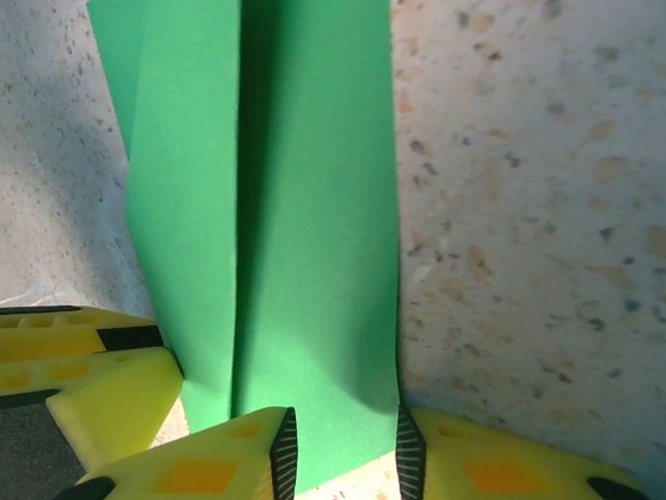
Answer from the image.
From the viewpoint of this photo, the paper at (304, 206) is 9.1 centimetres away.
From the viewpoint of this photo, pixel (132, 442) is 12.5 centimetres away.
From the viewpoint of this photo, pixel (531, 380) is 7.0 centimetres away.
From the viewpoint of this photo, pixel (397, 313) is 8.4 centimetres away.
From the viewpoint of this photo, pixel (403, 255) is 7.9 centimetres away.
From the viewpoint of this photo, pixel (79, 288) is 22.2 centimetres away.
